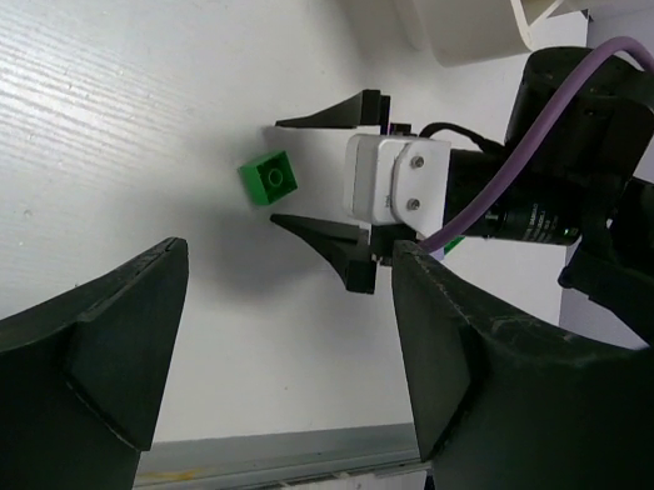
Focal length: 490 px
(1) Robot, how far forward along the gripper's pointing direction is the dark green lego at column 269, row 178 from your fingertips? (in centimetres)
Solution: ~15.9 centimetres
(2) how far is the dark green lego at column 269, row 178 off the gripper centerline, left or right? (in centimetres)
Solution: 2.3 centimetres left
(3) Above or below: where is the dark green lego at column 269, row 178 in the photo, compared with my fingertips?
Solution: above
